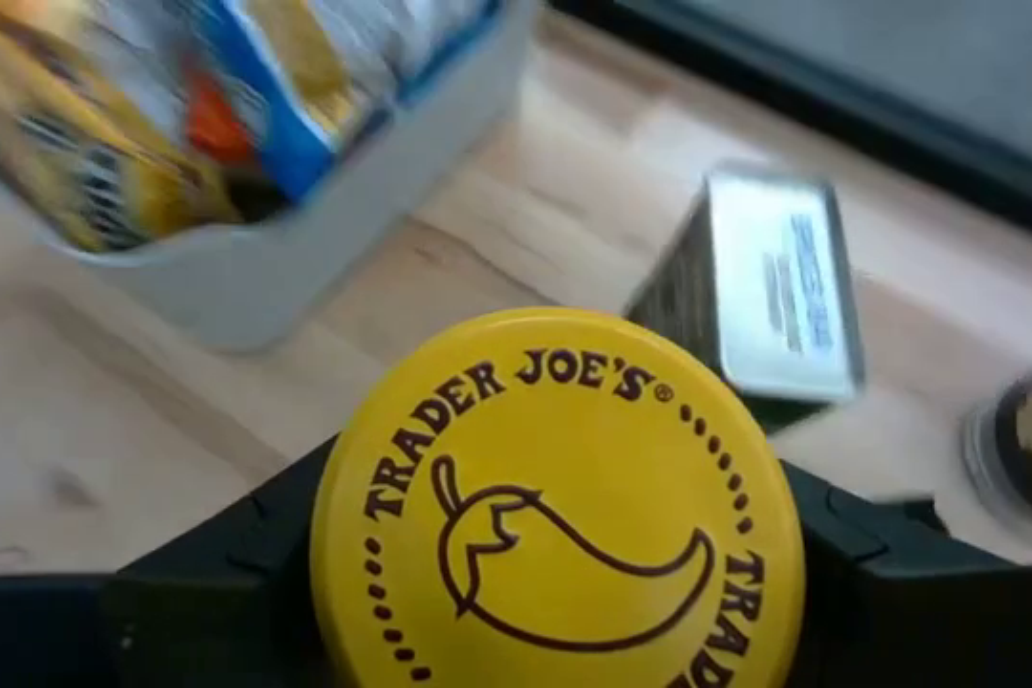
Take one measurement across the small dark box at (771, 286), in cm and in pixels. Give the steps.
Physical span ≈ 5.3 cm
Edges: (689, 218), (863, 361)
Span in pixels = √((863 − 689)² + (361 − 218)²) = 225 px
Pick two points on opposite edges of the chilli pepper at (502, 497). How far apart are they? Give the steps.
Physical span ≈ 4.7 cm
Edges: (316, 497), (790, 497)
Span in pixels = 790 − 316 = 474 px
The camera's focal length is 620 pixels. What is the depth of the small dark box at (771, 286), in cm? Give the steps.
Depth = focal length × physical span ÷ span in pixels = 620 × 5.3 ÷ 225 = 14.6 cm
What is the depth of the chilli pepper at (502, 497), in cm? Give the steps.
Depth = focal length × physical span ÷ span in pixels = 620 × 4.7 ÷ 474 = 6.1 cm
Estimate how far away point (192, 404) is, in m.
0.213
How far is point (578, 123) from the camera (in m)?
0.263
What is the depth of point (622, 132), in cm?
26.1
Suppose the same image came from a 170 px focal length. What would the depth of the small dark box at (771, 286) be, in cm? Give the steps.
Depth = focal length × physical span ÷ span in pixels = 170 × 5.3 ÷ 225 = 4.0 cm
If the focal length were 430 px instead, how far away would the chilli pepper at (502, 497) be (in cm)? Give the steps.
Depth = focal length × physical span ÷ span in pixels = 430 × 4.7 ÷ 474 = 4.3 cm
